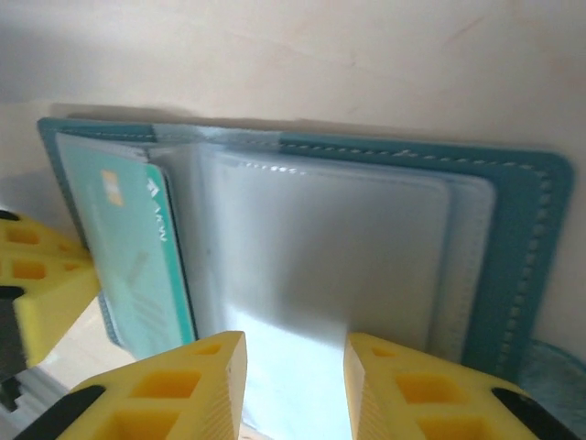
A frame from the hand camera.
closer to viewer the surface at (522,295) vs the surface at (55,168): The surface at (522,295).
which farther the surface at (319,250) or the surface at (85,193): The surface at (85,193).
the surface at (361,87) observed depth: 7.5 centimeters.
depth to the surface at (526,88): 6.1 centimeters.
